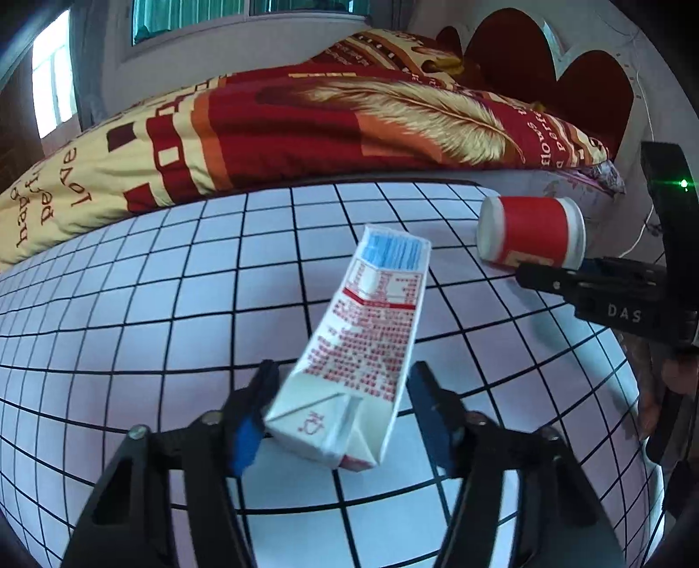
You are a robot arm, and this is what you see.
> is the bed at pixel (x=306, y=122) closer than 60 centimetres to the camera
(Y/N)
Y
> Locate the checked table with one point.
(x=131, y=306)
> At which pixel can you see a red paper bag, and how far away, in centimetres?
not in view
